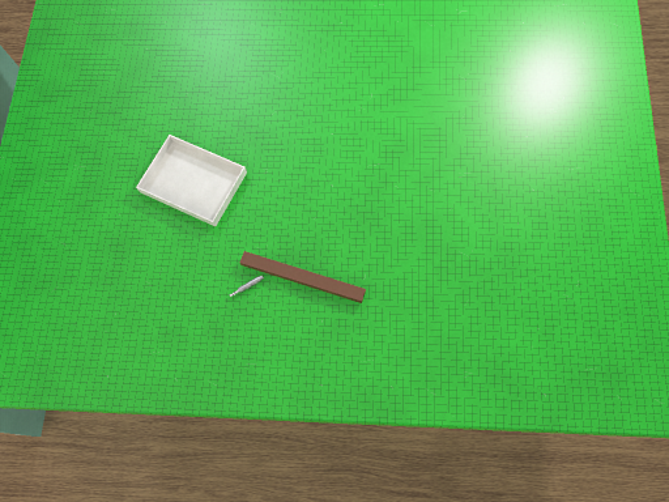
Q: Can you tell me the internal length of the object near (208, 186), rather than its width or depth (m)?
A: 0.119
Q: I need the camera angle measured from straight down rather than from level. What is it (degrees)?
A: 20
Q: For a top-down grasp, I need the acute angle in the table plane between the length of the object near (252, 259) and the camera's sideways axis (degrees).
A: 19
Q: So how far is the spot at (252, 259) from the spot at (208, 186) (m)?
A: 0.132
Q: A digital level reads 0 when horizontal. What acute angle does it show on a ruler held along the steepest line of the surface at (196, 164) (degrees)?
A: 0
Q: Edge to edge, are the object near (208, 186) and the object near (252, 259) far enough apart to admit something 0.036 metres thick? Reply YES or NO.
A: YES.
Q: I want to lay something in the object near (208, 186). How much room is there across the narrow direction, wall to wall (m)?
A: 0.087
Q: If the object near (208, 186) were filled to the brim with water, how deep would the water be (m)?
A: 0.015
